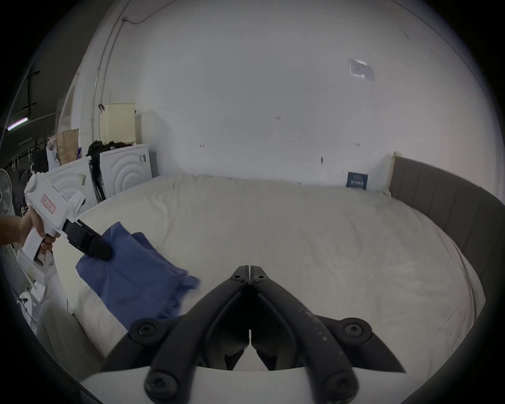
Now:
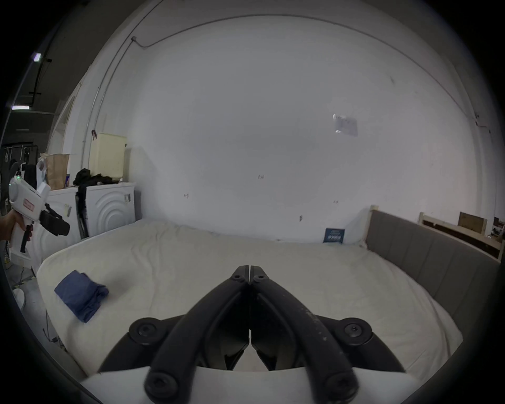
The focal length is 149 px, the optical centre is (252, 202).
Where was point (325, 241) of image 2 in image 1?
[348, 185]
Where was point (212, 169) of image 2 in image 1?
[226, 116]
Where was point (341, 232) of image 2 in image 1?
[364, 178]
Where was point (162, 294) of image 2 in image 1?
[176, 229]
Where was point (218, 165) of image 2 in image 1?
[232, 110]
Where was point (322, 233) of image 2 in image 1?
[344, 177]
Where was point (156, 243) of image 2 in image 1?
[172, 190]
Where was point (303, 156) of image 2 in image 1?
[320, 97]
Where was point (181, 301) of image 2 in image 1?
[194, 234]
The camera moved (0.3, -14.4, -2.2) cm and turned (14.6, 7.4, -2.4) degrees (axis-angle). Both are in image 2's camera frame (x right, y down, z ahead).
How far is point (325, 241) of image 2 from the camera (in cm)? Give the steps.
In image 1: (348, 185)
Lens distortion: too large to triangulate
Depth by eye ~ 109.3 cm
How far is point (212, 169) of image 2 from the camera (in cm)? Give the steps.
In image 1: (226, 116)
Lens distortion: too large to triangulate
Depth by eye ~ 115.9 cm
